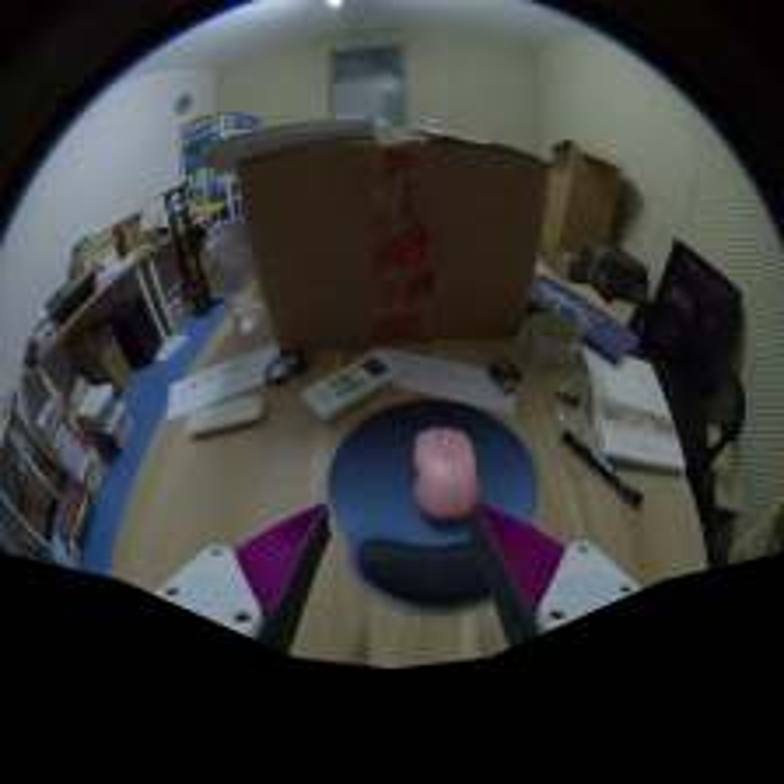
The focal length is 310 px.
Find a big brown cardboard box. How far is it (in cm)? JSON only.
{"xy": [386, 232], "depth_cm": 35.5}
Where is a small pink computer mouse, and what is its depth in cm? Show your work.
Pixel: (442, 467)
Edges: (418, 474), (477, 474)
Apparent size = 477 − 418 = 59 px
True size ≈ 5.7 cm
Distance from the camera = focal length × true size / apparent size = 310 × 5.7 / 59 = 29.9 cm
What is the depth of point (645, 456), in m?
0.293
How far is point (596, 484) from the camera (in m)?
0.296
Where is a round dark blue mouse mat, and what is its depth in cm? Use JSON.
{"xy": [449, 526], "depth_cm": 27.4}
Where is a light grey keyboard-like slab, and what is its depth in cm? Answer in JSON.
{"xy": [355, 383], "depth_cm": 40.4}
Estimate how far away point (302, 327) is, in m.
0.441
